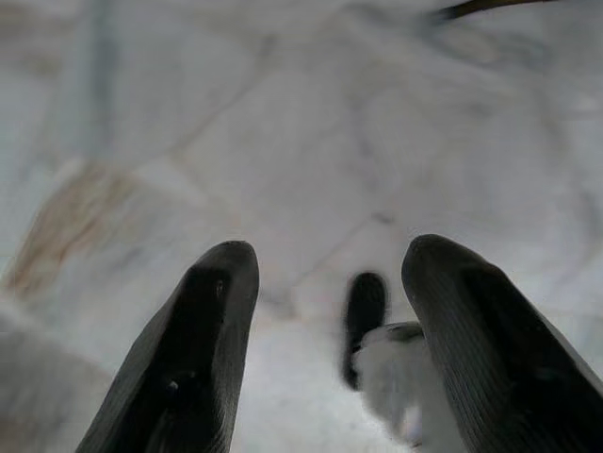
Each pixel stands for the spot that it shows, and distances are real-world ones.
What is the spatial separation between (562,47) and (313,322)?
75.3 cm

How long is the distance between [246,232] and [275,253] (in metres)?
0.064

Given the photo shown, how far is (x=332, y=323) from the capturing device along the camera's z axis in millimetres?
675

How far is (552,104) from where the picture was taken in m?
0.774

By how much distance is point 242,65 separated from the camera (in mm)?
770

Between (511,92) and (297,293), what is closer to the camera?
(297,293)

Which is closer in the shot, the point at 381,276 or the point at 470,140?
the point at 381,276

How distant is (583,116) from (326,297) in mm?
641

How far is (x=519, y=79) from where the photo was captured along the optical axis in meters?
0.776

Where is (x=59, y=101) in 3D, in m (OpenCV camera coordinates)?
(-0.504, -0.260, 0.780)

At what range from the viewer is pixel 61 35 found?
31.33 inches

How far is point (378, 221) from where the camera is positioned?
69.2 cm

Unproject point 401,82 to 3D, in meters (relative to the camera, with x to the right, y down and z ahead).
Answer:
(0.193, -0.291, 0.764)

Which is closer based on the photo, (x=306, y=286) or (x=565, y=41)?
(x=306, y=286)

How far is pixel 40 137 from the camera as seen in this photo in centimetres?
76.2

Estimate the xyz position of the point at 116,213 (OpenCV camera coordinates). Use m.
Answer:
(-0.347, -0.026, 0.700)

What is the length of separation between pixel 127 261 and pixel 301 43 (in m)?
0.538

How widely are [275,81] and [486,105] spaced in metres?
0.427

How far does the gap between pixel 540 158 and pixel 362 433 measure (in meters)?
0.627

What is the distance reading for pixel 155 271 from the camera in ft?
2.233

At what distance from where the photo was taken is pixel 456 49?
2.540ft
